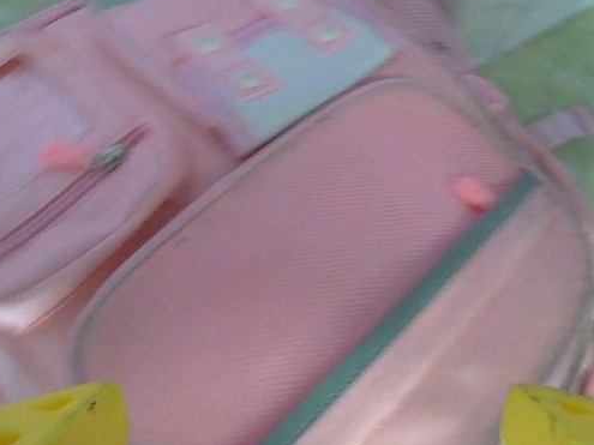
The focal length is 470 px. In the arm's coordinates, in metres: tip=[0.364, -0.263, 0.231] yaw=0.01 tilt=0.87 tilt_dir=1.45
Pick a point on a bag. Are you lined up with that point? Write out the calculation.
Bag: at (316, 341)
Where the gripper would land if lowered straight down: (274, 388)
Error right in the picture ~ 0.017 m
Error up in the picture ~ 0.019 m
Picture right, in the arm's axes = (cos(yaw), sin(yaw)) = (cos(0.01), sin(0.01)) = (1.000, 0.010)
Picture up, in the arm's axes = (-sin(yaw), cos(yaw)) = (-0.010, 1.000)
Move = error right * picture right + error up * picture up = 0.017 * (1.000, 0.010) + 0.019 * (-0.010, 1.000) = (0.017, 0.019) m
Target = tip + move = (0.364, -0.263) + (0.017, 0.019) = (0.381, -0.244) m
Distance to move = sqrt(0.017**2 + 0.019**2) = 0.025 m
Lined up (within 0.02 m)? 0.025 >= 0.02, so no
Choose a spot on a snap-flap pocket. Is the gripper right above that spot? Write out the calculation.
Snap-flap pocket: at (47, 164)
Where the gripper would land if lowered straight down: (274, 388)
Error right in the picture ~ -0.107 m
Error up in the picture ~ 0.094 m
Picture right, in the arm's axes = (cos(yaw), sin(yaw)) = (cos(0.01), sin(0.01)) = (1.000, 0.010)
Picture up, in the arm's axes = (-sin(yaw), cos(yaw)) = (-0.010, 1.000)
Move = error right * picture right + error up * picture up = -0.107 * (1.000, 0.010) + 0.094 * (-0.010, 1.000) = (-0.108, 0.093) m
Target = tip + move = (0.364, -0.263) + (-0.108, 0.093) = (0.256, -0.170) m
Distance to move = sqrt((-0.108)**2 + 0.093**2) = 0.143 m
Lined up (within 0.02 m)? 0.143 >= 0.02, so no
